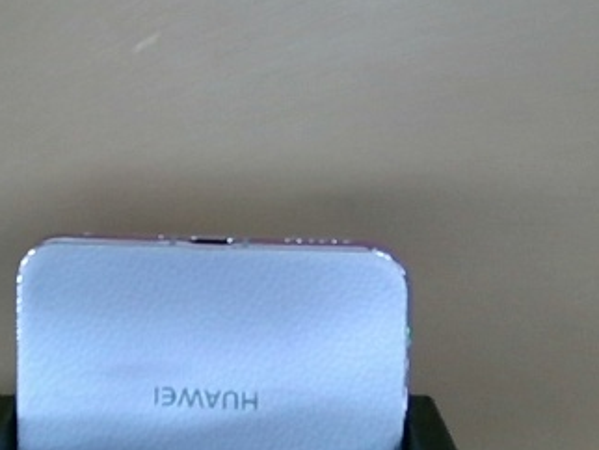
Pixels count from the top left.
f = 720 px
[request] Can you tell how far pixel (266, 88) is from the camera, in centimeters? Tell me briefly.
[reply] Roughly 20.1 cm.
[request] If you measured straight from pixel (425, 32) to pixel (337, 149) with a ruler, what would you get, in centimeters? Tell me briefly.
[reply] Around 4.1 cm.
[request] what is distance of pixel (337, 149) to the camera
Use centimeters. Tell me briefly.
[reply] 20.6 cm.
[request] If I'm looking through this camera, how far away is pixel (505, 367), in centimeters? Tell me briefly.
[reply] Approximately 22.1 cm.
